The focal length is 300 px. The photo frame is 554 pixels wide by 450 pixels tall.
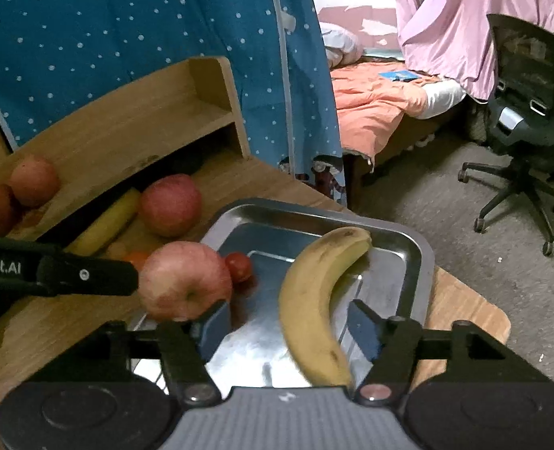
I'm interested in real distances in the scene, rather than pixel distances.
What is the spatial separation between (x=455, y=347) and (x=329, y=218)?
194mm

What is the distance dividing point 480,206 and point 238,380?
1.46 m

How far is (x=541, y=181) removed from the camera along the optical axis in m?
1.04

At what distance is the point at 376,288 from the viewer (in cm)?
20.9

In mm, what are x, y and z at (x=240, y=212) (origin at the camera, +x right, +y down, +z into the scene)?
(-36, -12, 288)

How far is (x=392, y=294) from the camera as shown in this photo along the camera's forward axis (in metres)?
0.20

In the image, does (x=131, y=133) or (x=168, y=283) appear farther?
(x=131, y=133)

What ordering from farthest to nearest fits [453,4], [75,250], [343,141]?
[453,4]
[343,141]
[75,250]

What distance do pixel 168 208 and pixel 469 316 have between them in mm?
266

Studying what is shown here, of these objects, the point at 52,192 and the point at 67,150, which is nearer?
the point at 52,192

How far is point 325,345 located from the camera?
16.0 centimetres

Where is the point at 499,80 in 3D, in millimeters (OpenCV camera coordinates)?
(930, -626, 892)

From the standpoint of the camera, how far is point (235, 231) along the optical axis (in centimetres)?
28.1

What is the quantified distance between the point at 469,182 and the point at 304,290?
1551 mm

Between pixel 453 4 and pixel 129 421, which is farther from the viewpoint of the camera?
pixel 453 4

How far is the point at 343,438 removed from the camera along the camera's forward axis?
0.04 m

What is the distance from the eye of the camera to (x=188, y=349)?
0.243 ft

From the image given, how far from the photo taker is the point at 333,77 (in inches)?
61.06

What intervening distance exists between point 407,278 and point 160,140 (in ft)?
0.97

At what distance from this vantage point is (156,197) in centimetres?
26.3

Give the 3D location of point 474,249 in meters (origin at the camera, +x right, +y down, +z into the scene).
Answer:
(0.817, 0.095, 1.042)

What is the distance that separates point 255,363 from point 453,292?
0.506ft

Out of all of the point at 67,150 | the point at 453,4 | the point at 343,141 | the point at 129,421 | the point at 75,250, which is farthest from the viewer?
the point at 453,4
